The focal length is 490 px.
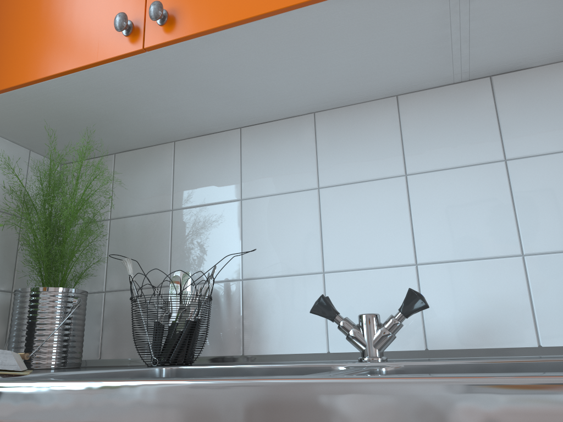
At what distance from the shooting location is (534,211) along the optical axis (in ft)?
2.94

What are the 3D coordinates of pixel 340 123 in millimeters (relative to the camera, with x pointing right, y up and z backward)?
(165, 183, -1091)

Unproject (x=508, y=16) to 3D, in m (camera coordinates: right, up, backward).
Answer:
(0.41, 0.32, -0.82)

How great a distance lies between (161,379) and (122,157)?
1.04 meters

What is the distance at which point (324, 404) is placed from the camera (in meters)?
0.30

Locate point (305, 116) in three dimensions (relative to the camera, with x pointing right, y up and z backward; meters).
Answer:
(0.09, 0.21, -1.13)

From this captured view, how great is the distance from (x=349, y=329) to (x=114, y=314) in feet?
2.03

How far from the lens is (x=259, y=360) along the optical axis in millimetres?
1006

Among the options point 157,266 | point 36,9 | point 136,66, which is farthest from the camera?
point 157,266

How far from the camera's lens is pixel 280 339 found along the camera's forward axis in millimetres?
1010

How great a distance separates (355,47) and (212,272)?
1.74 ft

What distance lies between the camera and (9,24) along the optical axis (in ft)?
3.44

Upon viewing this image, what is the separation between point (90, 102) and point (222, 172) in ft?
1.09

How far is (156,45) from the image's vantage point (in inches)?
34.3

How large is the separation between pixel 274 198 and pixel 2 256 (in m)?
0.66

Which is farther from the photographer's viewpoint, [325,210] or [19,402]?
[325,210]

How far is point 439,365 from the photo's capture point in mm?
732

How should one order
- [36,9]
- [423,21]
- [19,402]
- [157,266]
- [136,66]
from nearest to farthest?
[19,402]
[423,21]
[136,66]
[36,9]
[157,266]

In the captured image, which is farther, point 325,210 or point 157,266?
point 157,266

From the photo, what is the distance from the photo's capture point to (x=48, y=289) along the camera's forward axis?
102cm

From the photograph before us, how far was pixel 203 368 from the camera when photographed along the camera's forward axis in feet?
2.86

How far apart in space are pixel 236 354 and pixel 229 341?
1.2 inches

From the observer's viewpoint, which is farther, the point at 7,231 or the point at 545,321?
the point at 7,231
